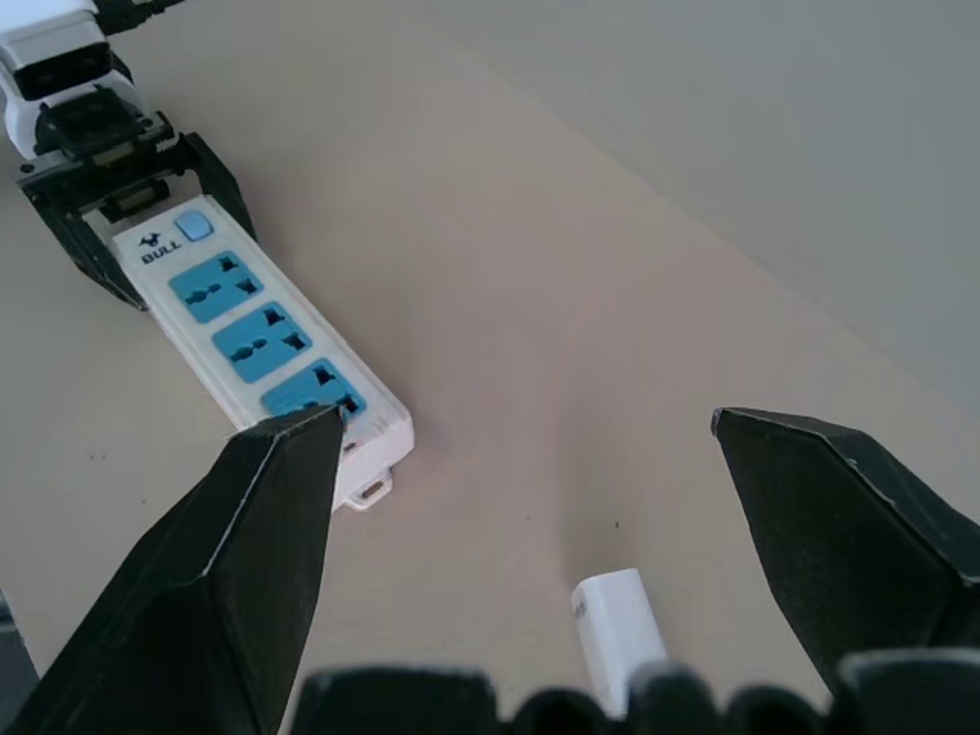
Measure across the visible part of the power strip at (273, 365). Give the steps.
True size ≈ 16.6 cm
Edge pixels: (145, 222), (387, 492)
Apparent size = √((387 − 145)² + (492 − 222)²) = 363 px
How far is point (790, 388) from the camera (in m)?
0.296
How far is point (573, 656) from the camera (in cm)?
22.6
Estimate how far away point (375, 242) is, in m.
0.327
